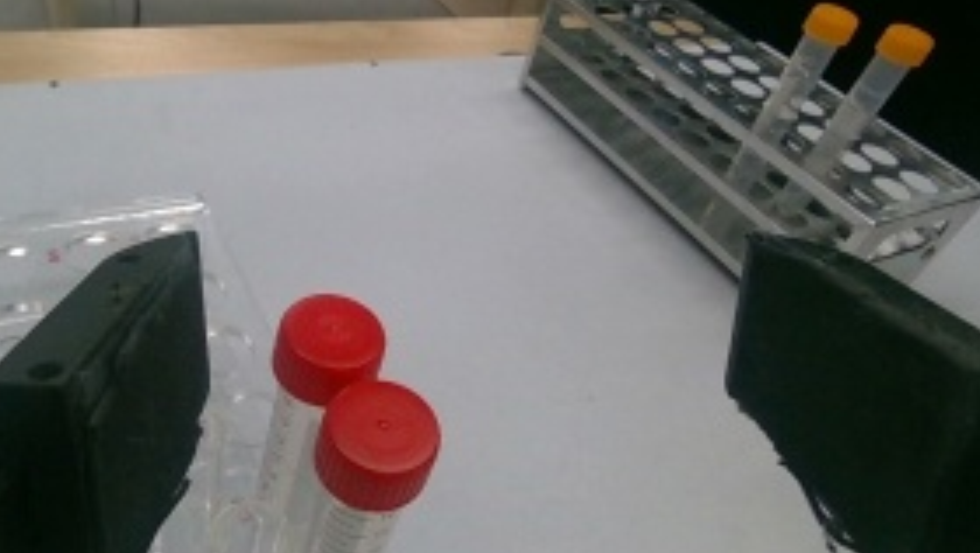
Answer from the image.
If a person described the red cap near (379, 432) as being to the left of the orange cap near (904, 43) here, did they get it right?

yes

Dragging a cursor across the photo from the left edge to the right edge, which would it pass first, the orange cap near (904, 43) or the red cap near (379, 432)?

the red cap

